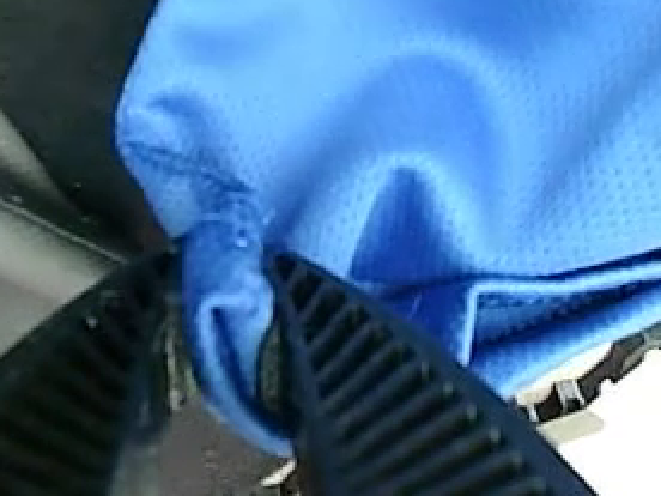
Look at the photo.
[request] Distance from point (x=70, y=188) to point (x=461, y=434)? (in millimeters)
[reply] 87
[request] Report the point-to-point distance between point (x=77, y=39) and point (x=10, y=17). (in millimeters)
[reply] 9
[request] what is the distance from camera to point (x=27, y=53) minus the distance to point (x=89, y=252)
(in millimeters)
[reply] -27
